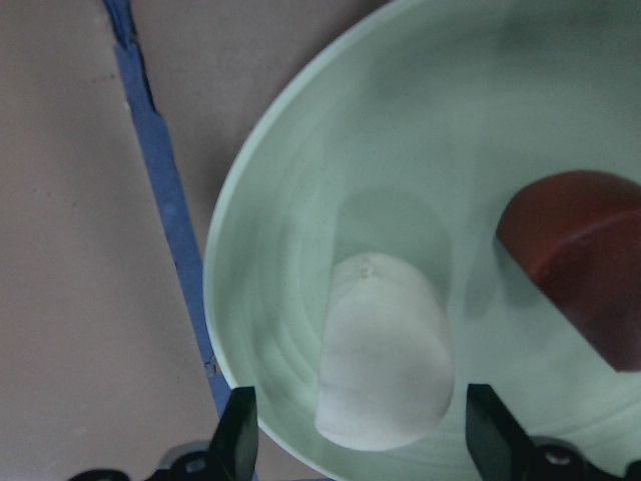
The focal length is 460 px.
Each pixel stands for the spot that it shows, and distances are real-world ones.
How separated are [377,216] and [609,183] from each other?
65mm

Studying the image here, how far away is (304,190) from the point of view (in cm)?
14.0

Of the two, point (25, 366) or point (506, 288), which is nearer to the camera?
point (506, 288)

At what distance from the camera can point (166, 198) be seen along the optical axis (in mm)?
150

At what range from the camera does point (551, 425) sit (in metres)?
0.189

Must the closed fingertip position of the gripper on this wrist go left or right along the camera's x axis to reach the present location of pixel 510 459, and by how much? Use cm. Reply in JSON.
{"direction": "right", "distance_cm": 3.3}

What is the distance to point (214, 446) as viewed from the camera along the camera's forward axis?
4.60 inches

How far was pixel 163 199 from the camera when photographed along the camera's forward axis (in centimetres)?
15.1

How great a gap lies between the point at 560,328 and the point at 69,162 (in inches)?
6.94

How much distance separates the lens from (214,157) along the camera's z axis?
5.64 inches

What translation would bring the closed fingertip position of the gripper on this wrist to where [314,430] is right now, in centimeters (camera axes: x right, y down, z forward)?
(-1.6, 1.4, 1.7)

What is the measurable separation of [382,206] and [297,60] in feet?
0.164

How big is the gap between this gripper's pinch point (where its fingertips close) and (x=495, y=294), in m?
0.062

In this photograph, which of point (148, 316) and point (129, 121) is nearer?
point (129, 121)

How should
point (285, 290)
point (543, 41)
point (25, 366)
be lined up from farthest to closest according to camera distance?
point (25, 366) → point (285, 290) → point (543, 41)

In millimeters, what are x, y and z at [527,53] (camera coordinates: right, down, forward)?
(54, -50, 122)

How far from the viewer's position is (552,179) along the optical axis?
0.136 metres

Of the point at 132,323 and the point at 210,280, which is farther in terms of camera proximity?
the point at 132,323

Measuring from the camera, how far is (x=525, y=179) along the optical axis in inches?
5.53

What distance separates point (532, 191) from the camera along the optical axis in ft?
0.445

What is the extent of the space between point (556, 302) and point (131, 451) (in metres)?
0.194

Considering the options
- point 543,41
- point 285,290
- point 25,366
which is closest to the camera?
point 543,41

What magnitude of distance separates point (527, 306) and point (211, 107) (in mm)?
125

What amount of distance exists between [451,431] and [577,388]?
5.2 centimetres

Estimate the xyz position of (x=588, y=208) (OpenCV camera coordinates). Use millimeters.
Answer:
(67, -8, 117)

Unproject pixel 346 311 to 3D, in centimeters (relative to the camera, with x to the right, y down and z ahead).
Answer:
(0.6, 1.9, 13.2)

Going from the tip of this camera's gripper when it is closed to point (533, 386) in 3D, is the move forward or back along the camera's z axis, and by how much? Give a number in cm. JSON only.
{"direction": "forward", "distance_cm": 2.3}
